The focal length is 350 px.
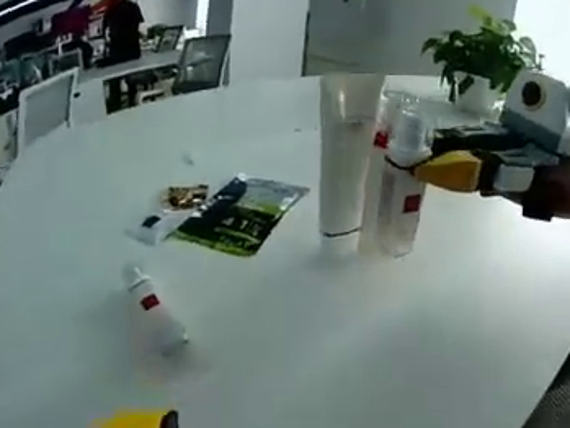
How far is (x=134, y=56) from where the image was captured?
2.82 meters

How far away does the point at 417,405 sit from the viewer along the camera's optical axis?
0.682 ft

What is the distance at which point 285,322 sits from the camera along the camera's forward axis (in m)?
0.29

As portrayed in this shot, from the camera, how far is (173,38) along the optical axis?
341.9 cm

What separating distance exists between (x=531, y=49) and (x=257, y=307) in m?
1.21

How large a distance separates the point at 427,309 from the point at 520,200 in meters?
0.14

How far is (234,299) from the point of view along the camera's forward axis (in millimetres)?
311

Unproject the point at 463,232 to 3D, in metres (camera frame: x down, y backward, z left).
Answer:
(0.020, -0.389, -0.221)

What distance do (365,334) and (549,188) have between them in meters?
0.22

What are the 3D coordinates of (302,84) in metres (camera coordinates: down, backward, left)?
(-0.445, -1.131, -0.041)

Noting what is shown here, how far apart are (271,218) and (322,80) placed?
0.646ft

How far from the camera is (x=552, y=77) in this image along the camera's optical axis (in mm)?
204

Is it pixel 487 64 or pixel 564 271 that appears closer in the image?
pixel 564 271

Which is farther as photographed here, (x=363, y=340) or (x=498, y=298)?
(x=498, y=298)

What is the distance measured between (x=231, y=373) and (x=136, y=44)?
139.23 inches

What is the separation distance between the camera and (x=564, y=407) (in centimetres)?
18.1

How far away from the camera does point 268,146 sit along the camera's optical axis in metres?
0.63

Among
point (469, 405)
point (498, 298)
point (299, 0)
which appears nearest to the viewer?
point (469, 405)

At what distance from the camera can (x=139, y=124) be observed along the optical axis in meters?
0.82

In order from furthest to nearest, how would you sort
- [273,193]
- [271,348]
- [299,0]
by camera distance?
[299,0], [273,193], [271,348]

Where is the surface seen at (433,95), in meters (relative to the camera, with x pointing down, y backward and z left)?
(-0.455, -1.140, -0.519)

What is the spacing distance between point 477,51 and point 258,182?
31.83 inches

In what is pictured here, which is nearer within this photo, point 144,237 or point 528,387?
point 528,387
